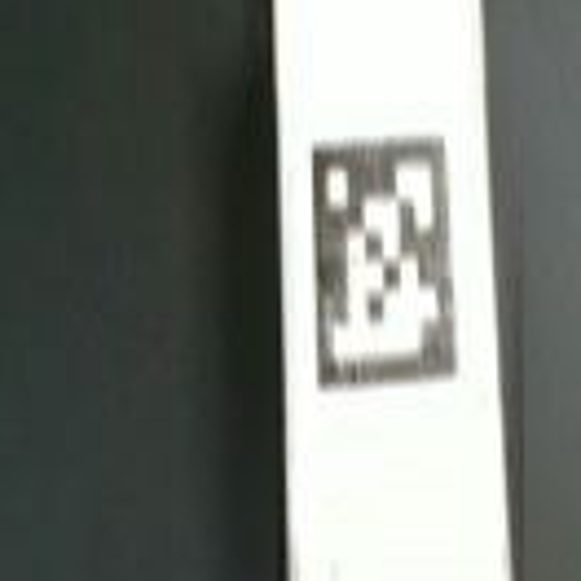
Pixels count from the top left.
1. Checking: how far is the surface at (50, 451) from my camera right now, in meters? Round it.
around 0.12 m
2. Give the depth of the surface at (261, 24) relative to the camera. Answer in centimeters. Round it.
around 13 cm
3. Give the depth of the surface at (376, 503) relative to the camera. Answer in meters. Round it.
around 0.09 m
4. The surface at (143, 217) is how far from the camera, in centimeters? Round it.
around 13 cm
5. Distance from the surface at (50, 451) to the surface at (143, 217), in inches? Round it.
around 1 in
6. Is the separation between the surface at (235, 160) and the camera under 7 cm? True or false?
false
